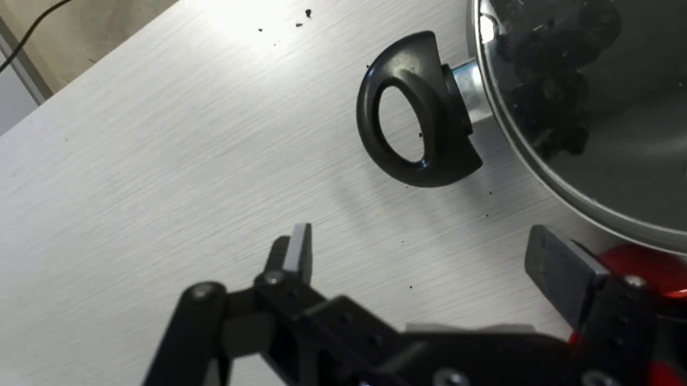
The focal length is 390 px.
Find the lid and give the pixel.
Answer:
(627, 124)

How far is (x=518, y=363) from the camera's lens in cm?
8.7

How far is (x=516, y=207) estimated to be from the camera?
12.68 inches

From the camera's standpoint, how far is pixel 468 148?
20.9 cm

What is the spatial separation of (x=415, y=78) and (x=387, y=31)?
0.387ft

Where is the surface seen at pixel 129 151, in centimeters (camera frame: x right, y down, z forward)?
(-20.2, -4.0, 37.1)

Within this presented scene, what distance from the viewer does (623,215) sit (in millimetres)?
201

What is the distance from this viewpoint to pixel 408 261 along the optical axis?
1.154 feet

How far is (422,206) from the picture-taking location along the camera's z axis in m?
0.34

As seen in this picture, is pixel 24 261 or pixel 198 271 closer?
pixel 198 271

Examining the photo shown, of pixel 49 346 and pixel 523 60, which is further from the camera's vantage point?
pixel 49 346

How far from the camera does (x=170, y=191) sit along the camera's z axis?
376 millimetres

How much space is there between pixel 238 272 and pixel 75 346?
0.793 ft

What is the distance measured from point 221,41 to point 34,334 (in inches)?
16.47

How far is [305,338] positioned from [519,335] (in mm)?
52

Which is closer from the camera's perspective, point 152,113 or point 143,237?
point 152,113

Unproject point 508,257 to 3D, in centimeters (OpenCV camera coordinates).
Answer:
(14.0, 5.4, 33.5)

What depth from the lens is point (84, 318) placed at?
44.4 centimetres
